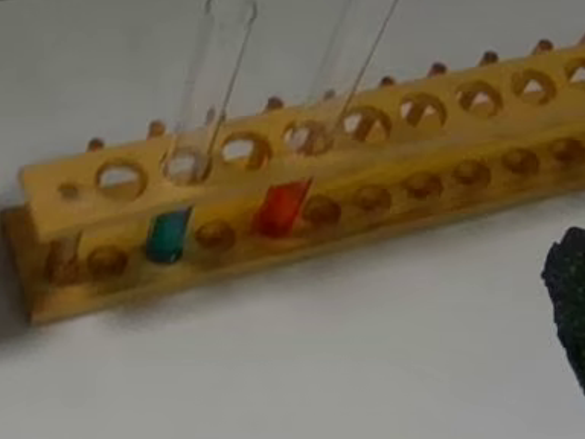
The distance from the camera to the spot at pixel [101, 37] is 58.5 centimeters.
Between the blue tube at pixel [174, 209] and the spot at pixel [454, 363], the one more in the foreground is the blue tube at pixel [174, 209].
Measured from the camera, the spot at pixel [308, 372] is 49.2 centimeters away.
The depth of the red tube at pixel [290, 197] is 49.3 centimeters.
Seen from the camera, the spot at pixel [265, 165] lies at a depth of 44.7 centimeters.
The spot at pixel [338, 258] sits 53.3 centimeters from the camera.
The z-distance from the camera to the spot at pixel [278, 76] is 59.5 centimeters.
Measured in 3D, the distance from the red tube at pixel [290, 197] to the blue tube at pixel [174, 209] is 7.9 centimeters.
